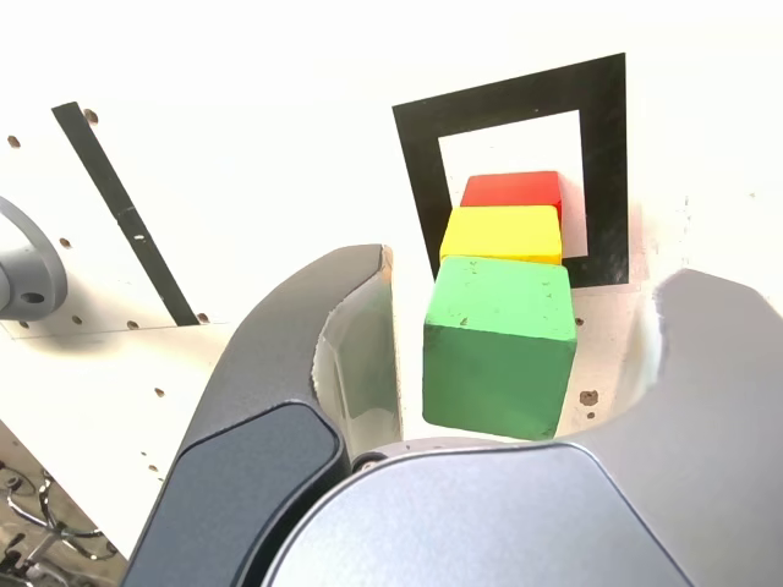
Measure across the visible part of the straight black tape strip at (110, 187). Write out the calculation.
Real size: about 14.8 cm
Edge pixels: (63, 105), (189, 324)
Size in the image = sqrt((189 - 63)^2 + (324 - 105)^2) = 253 px
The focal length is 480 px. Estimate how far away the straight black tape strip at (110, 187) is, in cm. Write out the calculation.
Distance from the camera = focal length * real size / size in the image = 480 * 14.8 / 253 = 28.1 cm
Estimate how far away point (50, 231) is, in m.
0.315
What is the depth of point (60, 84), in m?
0.254
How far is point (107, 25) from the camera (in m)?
0.230
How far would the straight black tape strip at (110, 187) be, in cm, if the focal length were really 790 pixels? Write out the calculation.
Distance from the camera = focal length * real size / size in the image = 790 * 14.8 / 253 = 46.2 cm
